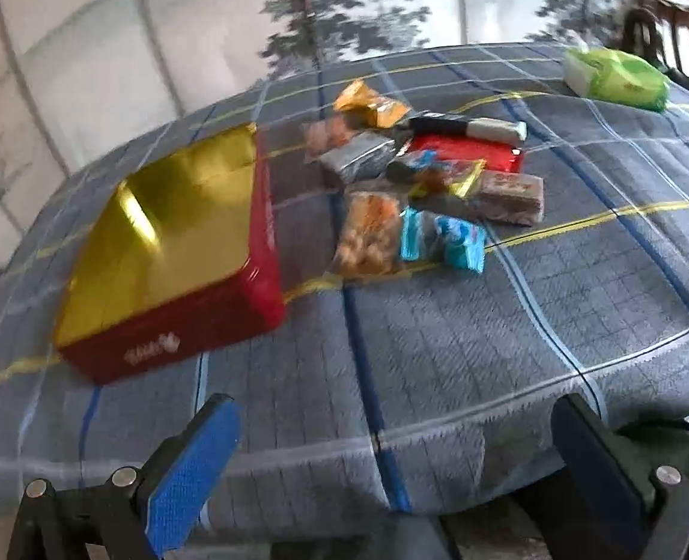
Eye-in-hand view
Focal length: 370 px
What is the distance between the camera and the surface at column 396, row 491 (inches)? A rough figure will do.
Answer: 6 in
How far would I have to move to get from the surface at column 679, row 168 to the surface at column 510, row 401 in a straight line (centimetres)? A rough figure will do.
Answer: 34 cm
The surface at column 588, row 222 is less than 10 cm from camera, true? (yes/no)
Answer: no
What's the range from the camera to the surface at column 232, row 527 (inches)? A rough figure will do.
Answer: 7 in
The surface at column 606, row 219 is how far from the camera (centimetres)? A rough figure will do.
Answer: 24 cm
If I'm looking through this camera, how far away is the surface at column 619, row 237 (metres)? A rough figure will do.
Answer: 0.22 m
